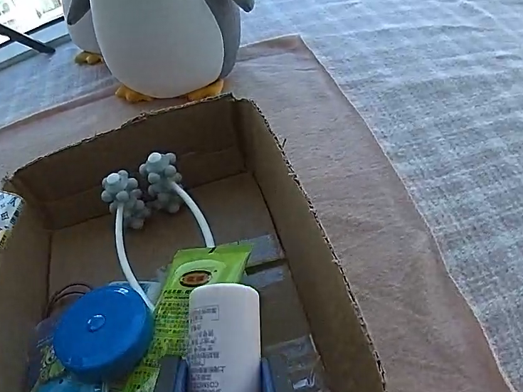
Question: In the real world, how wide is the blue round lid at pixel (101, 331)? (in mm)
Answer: About 49mm

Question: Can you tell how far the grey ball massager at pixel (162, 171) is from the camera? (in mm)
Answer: About 257mm

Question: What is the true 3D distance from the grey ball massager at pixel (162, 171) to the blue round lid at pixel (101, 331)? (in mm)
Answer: About 108mm

